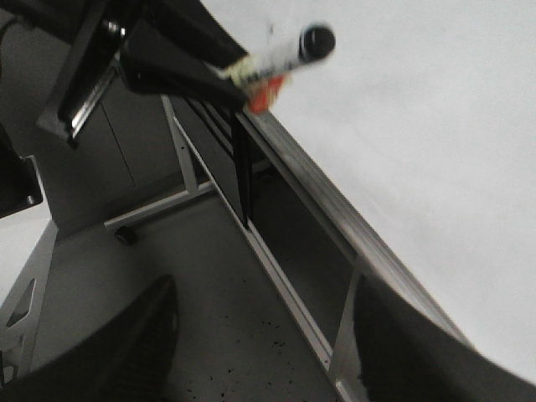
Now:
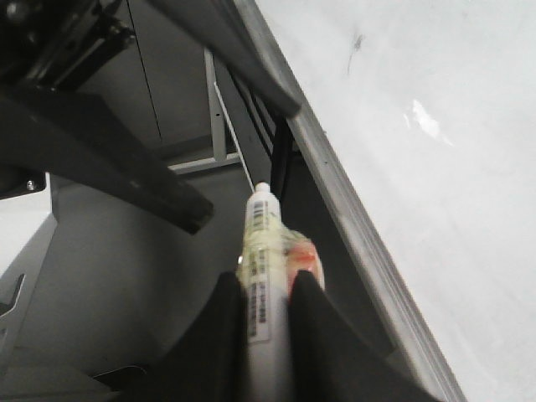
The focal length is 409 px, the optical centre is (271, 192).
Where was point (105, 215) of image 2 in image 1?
[92, 266]
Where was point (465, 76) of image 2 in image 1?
[344, 30]
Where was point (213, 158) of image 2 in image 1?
[187, 191]
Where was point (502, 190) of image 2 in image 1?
[381, 96]
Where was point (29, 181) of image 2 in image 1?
[29, 196]
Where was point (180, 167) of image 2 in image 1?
[157, 205]
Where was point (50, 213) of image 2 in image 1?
[50, 219]
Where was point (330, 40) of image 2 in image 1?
[251, 33]
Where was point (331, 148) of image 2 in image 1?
[267, 110]
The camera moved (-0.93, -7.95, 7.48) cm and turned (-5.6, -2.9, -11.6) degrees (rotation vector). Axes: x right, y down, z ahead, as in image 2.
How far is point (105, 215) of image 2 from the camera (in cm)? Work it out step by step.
Same point in image 1: (92, 266)
Lens distortion: small
With the camera's turn undone = (92, 266) rotated by (5.6, 2.9, 11.6) degrees = (111, 190)
Parallax in y = 190 - 215 = -25 px
Pixels from centre = 190 - 192 = -2 px
Depth = (focal length × move down - pixels from centre × move ahead) / parallax = (409 × (-7.95) - (-2) × 7.48) / (-25) = (-3251.55 - (-14.96)) / (-25) = -3236.59 / (-25) = 129.5 cm
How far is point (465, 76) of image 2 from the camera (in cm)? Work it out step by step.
Same point in image 1: (344, 30)
Lens distortion: small
With the camera's turn undone = (344, 30) rotated by (5.6, 2.9, 11.6) degrees = (406, 1)
Parallax in y = 1 - 76 = -75 px
Pixels from centre = 1 - 192 = -191 px
Depth = (focal length × move down - pixels from centre × move ahead) / parallax = (409 × (-7.95) - (-191) × 7.48) / (-75) = (-3251.55 - (-1428.68)) / (-75) = -1822.87 / (-75) = 24.3 cm
